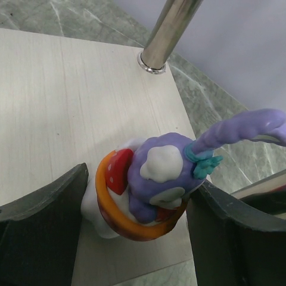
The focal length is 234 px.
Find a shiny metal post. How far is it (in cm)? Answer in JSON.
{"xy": [165, 30], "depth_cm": 19.6}
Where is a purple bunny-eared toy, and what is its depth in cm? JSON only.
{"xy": [162, 173], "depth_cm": 9.1}
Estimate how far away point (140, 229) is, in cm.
10.7
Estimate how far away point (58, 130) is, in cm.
16.2
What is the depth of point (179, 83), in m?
0.34
